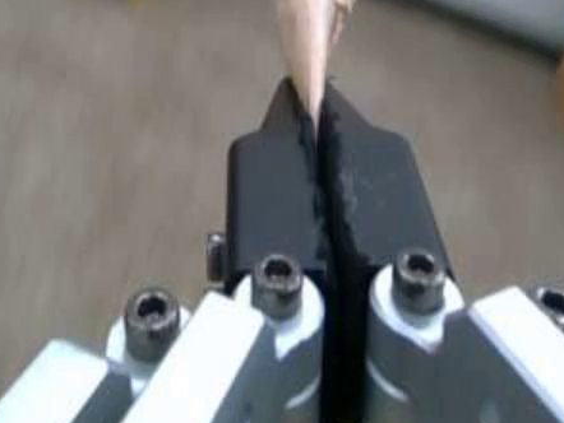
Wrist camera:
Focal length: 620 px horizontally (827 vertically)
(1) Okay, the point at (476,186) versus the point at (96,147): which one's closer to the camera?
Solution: The point at (96,147).
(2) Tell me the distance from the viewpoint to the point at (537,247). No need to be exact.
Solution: About 874 millimeters.
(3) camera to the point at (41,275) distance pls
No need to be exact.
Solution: About 544 millimeters.
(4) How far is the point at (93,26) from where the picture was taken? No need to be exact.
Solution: About 879 millimeters.
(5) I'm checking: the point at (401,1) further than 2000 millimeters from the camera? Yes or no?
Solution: No.
